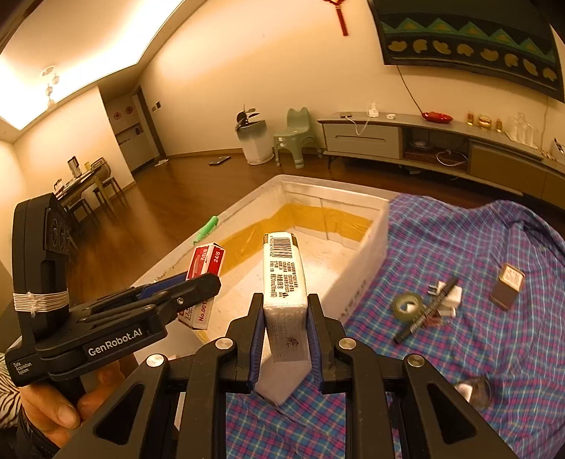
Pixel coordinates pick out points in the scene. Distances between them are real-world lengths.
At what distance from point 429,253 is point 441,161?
124.0 centimetres

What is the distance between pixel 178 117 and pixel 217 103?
1335mm

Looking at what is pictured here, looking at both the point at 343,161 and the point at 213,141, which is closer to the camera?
the point at 343,161

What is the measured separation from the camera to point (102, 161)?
9.415 feet

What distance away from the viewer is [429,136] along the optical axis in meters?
1.367

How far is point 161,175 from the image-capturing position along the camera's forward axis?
3470mm

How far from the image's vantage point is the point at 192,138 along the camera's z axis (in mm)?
3621

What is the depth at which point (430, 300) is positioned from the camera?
0.936 ft

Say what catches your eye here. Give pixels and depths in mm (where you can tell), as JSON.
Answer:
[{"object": "green tape roll", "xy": [406, 306], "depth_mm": 289}, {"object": "white tissue pack", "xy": [285, 283], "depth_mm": 118}, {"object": "foam box", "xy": [373, 227], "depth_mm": 284}, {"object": "brown tin", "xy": [506, 286]}, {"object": "black marker", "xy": [426, 311], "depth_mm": 253}, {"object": "small white box", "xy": [451, 296], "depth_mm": 261}]

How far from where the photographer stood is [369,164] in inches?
71.50

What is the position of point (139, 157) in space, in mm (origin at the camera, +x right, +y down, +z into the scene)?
(-3468, -1798, 4576)

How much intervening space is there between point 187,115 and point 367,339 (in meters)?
4.034

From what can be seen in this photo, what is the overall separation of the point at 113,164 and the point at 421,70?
4693 millimetres

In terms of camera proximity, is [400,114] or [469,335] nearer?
[469,335]

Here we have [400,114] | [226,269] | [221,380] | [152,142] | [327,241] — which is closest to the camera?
[221,380]

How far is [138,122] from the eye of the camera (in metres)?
4.423

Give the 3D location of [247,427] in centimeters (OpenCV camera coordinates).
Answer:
(-4.6, 24.9, 20.5)

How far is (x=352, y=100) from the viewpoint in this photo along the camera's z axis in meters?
1.636
